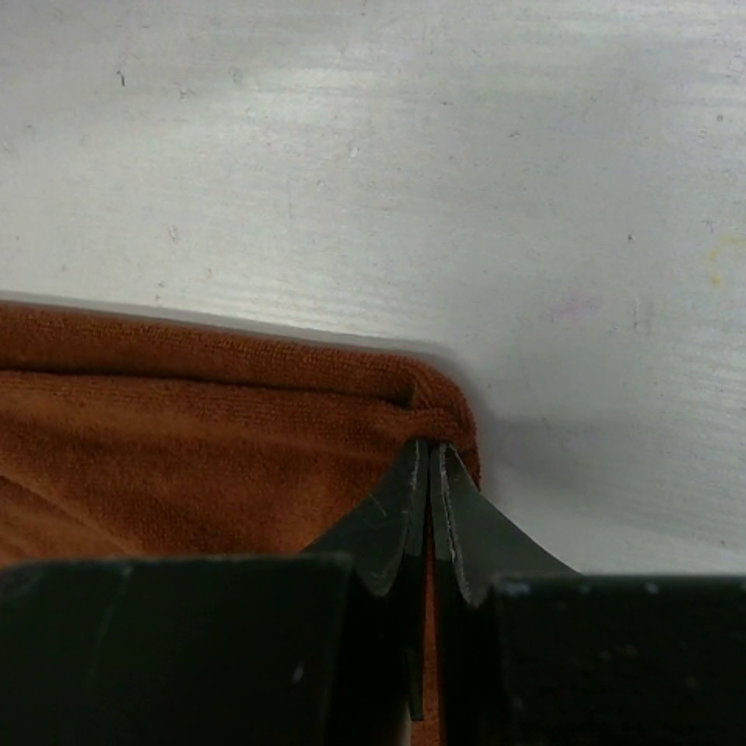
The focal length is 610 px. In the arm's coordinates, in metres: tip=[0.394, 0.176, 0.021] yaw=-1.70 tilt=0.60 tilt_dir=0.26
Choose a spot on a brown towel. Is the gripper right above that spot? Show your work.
Brown towel: pixel (89, 434)
Spot straight below the gripper: (439, 439)
Offset right in the picture ≈ -0.107 m
Offset up in the picture ≈ -0.009 m
Picture right, in the arm's axes = (cos(yaw), sin(yaw)) = (cos(-1.70), sin(-1.70)) = (-0.129, -0.992)
Picture up, in the arm's axes = (-sin(yaw), cos(yaw)) = (0.992, -0.129)
Move = offset right × picture right + offset up × picture up = -0.107 × (-0.129, -0.992) + (-0.009) × (0.992, -0.129) = (0.005, 0.107) m
Goal = tip + move = (0.394, 0.176) + (0.005, 0.107) = (0.399, 0.283) m
Length of the move = √(0.005² + 0.107²) = 0.107 m
Lined up (within 0.02 m)? 0.107 ≥ 0.02, so no
